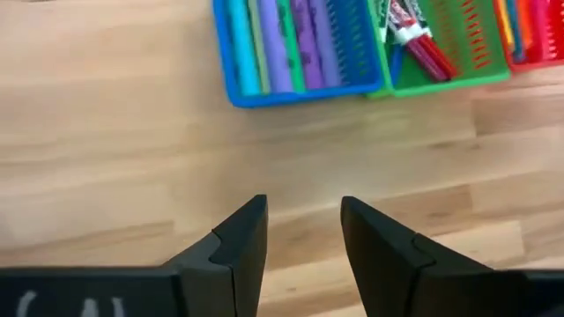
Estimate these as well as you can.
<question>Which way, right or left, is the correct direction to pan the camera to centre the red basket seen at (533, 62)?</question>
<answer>right</answer>
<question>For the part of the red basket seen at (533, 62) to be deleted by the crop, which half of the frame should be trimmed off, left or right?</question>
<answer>right</answer>
